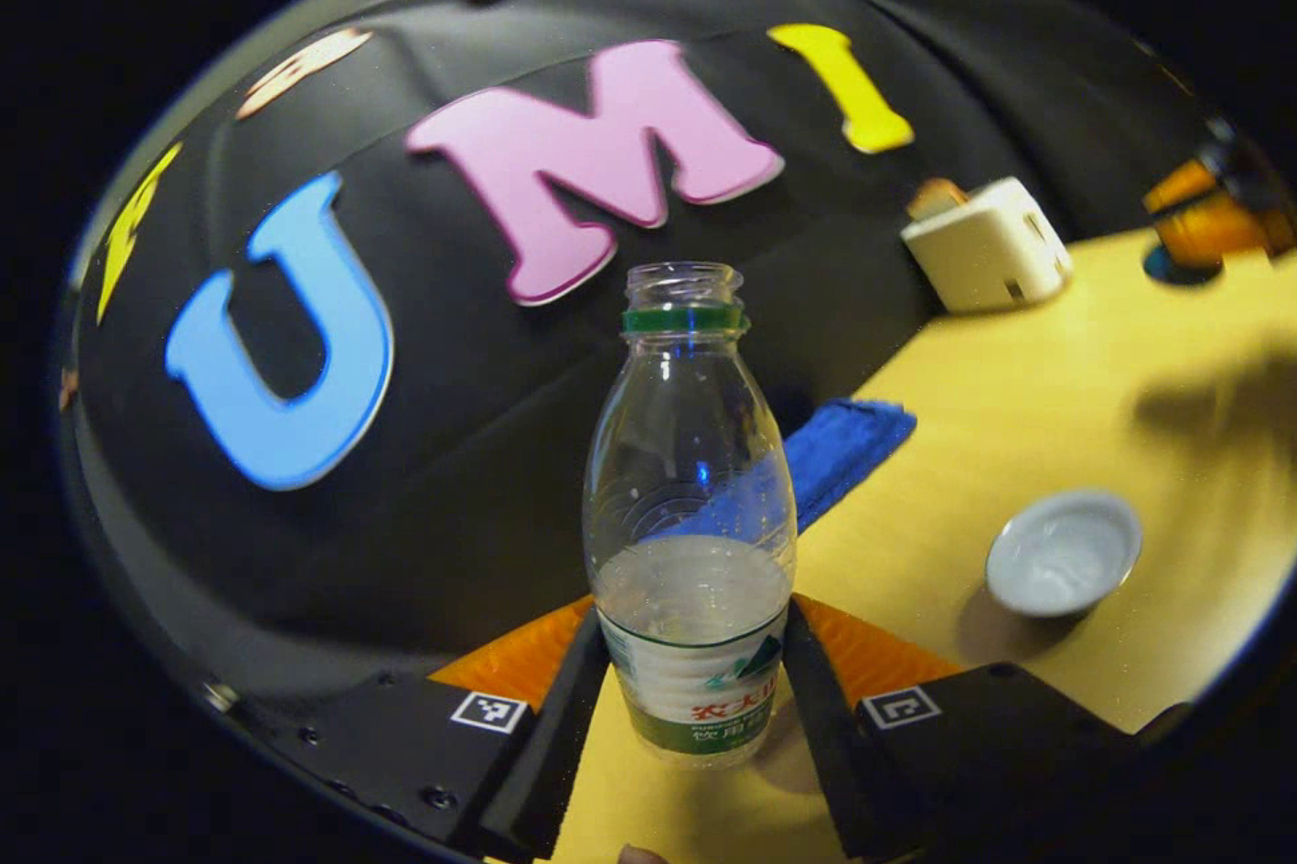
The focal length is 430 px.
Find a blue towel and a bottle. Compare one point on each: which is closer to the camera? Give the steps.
Blue towel: at (856, 431), depth ≈ 43.1 cm
Bottle: at (689, 487), depth ≈ 9.5 cm
Compare the depths: 9.5 < 43.1
Closer to the camera: bottle
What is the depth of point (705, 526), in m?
0.096
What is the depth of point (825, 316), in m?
0.511
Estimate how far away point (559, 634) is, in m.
0.106
